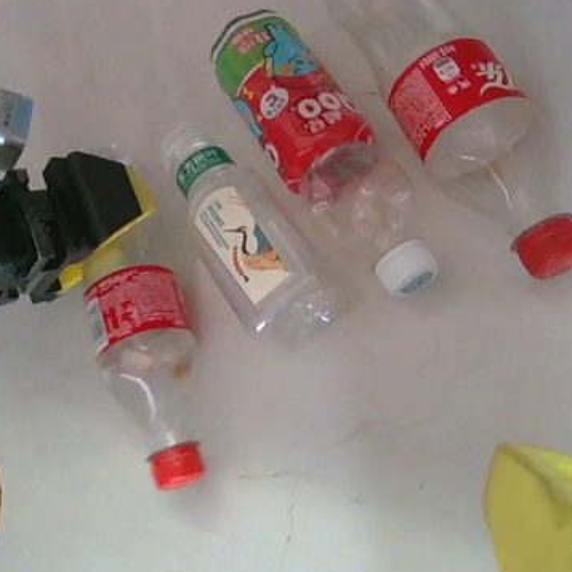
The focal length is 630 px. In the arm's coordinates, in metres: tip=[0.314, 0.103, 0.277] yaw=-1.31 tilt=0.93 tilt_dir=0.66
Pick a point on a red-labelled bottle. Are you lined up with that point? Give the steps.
Red-labelled bottle: at (138, 322)
Spot straight below the gripper: (484, 487)
Gap right in the image ≈ -0.172 m
Gap up in the image ≈ 0.091 m
Image right, in the arm's axes = (cos(yaw), sin(yaw)) = (cos(-1.31), sin(-1.31)) = (0.258, -0.966)
Image up, in the arm's axes = (-sin(yaw), cos(yaw)) = (0.966, 0.258)
Move = gap right × image right + gap up × image up = -0.172 × (0.258, -0.966) + 0.091 × (0.966, 0.258) = (0.044, 0.190) m
Goal = tip + move = (0.314, 0.103) + (0.044, 0.190) = (0.358, 0.293) m
Length of the move = √(0.044² + 0.190²) = 0.195 m
Lined up (within 0.02 m)? 0.195 ≥ 0.02, so no
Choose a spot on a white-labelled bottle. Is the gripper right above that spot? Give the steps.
White-labelled bottle: at (247, 244)
Spot straight below the gripper: (484, 487)
Gap right in the image ≈ -0.102 m
Gap up in the image ≈ 0.127 m
Image right, in the arm's axes = (cos(yaw), sin(yaw)) = (cos(-1.31), sin(-1.31)) = (0.258, -0.966)
Image up, in the arm's axes = (-sin(yaw), cos(yaw)) = (0.966, 0.258)
Move = gap right × image right + gap up × image up = -0.102 × (0.258, -0.966) + 0.127 × (0.966, 0.258) = (0.096, 0.131) m
Goal = tip + move = (0.314, 0.103) + (0.096, 0.131) = (0.410, 0.234) m
Length of the move = √(0.096² + 0.131²) = 0.162 m
Lined up (within 0.02 m)? 0.162 ≥ 0.02, so no
